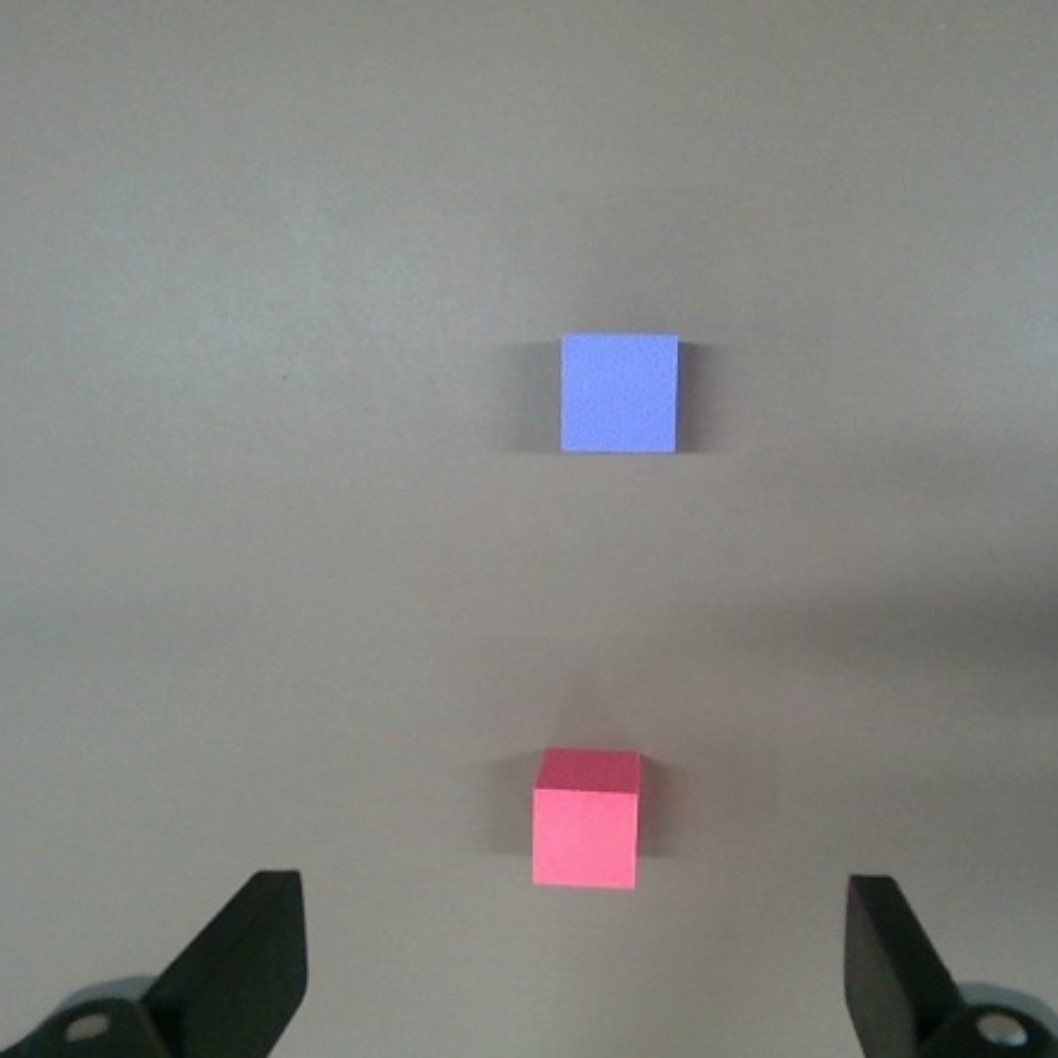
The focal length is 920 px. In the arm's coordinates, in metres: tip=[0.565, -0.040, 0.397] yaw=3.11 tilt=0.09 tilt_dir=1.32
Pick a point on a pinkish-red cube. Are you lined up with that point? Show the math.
Pinkish-red cube: at (586, 802)
Going straight down, the gripper lands at: (629, 565)
Gap right in the picture ≈ -0.027 m
Gap up in the picture ≈ -0.132 m
Picture right, in the arm's axes = (cos(yaw), sin(yaw)) = (cos(3.11), sin(3.11)) = (-1.000, 0.032)
Picture up, in the arm's axes = (-sin(yaw), cos(yaw)) = (-0.032, -1.000)
Move = gap right · picture right + gap up · picture up = -0.027 · (-1.000, 0.032) + (-0.132) · (-0.032, -1.000) = (0.031, 0.131) m
Target = tip + move = (0.565, -0.040) + (0.031, 0.131) = (0.596, 0.091) m
Length of the move = √(0.031² + 0.131²) = 0.135 m
Lined up (within 0.02 m)? 0.135 ≥ 0.02, so no
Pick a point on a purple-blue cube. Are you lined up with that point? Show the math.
Purple-blue cube: at (616, 374)
Going straight down, the gripper lands at: (629, 565)
Gap right in the picture ≈ -0.004 m
Gap up in the picture ≈ 0.111 m
Picture right, in the arm's axes = (cos(yaw), sin(yaw)) = (cos(3.11), sin(3.11)) = (-1.000, 0.032)
Picture up, in the arm's axes = (-sin(yaw), cos(yaw)) = (-0.032, -1.000)
Move = gap right · picture right + gap up · picture up = -0.004 · (-1.000, 0.032) + 0.111 · (-0.032, -1.000) = (0.000, -0.111) m
Target = tip + move = (0.565, -0.040) + (0.000, -0.111) = (0.565, -0.151) m
Length of the move = √(0.000² + (-0.111)²) = 0.111 m
Lined up (within 0.02 m)? 0.111 ≥ 0.02, so no
